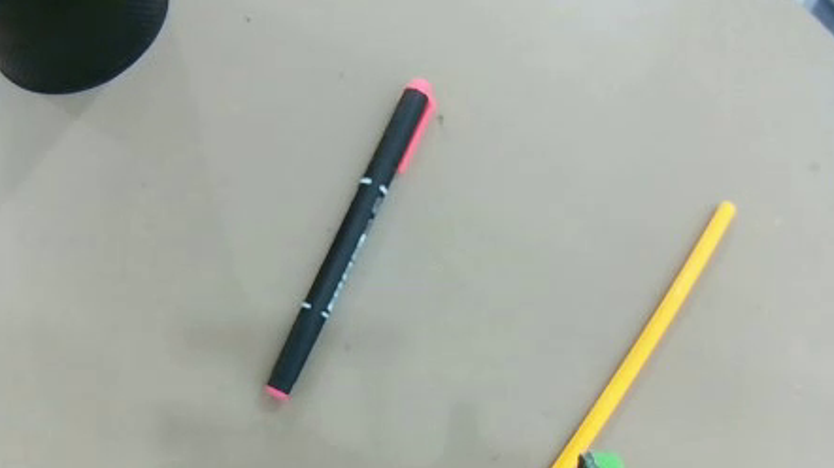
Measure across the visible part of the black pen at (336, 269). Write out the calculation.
True span ~ 13.2 cm
Endpoints: (274, 397), (428, 82)
Apparent span = sqrt((428 - 274)**2 + (397 - 82)**2) = 351 px
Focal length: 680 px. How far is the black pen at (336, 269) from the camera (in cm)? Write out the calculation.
Depth = focal length * true span / apparent span = 680 * 13.2 / 351 = 25.6 cm
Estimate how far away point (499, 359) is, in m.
0.256
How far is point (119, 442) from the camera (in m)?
0.234
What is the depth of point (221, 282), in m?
0.245
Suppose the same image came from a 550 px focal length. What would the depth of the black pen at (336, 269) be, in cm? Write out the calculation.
Depth = focal length * true span / apparent span = 550 * 13.2 / 351 = 20.7 cm
